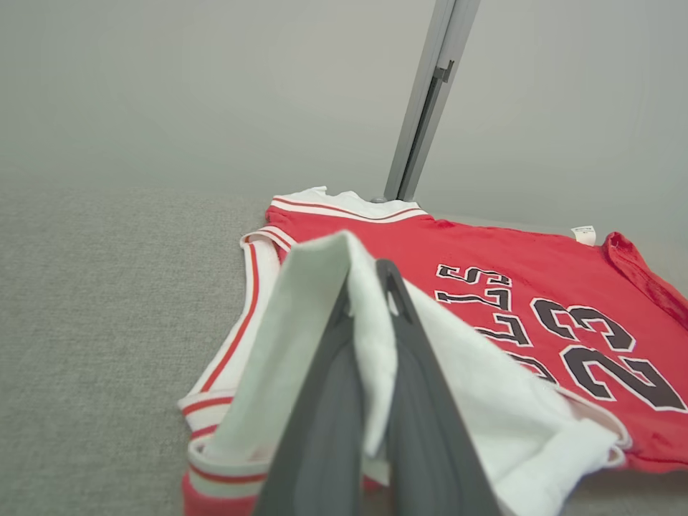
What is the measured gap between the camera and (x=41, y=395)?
0.17 meters

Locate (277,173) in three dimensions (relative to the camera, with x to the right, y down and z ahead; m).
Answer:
(-0.117, -0.153, 0.644)

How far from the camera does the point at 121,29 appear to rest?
0.49m

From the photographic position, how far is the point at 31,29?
1.582 ft

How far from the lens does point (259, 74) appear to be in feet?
1.79

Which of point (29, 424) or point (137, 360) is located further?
point (137, 360)

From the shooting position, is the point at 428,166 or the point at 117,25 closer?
the point at 117,25

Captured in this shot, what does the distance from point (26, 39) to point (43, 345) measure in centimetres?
53.3

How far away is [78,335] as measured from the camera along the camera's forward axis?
197 millimetres

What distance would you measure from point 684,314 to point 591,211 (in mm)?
591

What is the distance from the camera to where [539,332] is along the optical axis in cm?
24.4

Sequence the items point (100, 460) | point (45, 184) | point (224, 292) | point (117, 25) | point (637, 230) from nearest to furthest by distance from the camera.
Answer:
point (100, 460)
point (224, 292)
point (45, 184)
point (117, 25)
point (637, 230)

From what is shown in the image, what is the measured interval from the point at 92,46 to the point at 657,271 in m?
0.80

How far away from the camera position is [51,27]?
48.4cm

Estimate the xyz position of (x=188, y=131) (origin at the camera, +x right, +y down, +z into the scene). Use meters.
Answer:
(-0.250, -0.204, 0.587)

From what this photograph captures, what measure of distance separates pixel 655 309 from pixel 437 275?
0.22m

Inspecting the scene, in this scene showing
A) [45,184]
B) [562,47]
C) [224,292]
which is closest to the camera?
[224,292]

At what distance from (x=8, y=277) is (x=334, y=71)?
48.6cm

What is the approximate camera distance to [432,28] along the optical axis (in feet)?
1.73

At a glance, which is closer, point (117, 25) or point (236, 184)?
point (117, 25)

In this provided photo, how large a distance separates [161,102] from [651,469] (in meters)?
0.69

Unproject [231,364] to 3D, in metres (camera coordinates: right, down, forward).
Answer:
(-0.057, 0.055, 0.190)

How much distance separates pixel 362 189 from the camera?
26.91 inches
